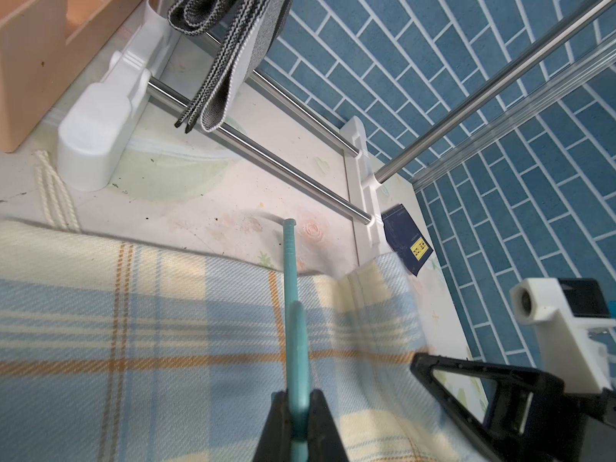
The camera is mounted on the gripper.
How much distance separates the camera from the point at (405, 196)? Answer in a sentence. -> Measured from the camera, the point at (405, 196) is 27.9 inches away.
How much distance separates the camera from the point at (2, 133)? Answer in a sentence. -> Measured from the camera, the point at (2, 133) is 6.7 inches away.
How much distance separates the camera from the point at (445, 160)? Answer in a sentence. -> Measured from the camera, the point at (445, 160) is 29.7 inches away.
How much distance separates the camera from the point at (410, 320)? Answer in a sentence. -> Measured from the camera, the point at (410, 320) is 9.5 inches away.
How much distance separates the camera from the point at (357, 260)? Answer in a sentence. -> Measured from the camera, the point at (357, 260) is 16.6 inches away.
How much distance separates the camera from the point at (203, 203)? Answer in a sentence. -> Measured from the camera, the point at (203, 203) is 10.9 inches away.
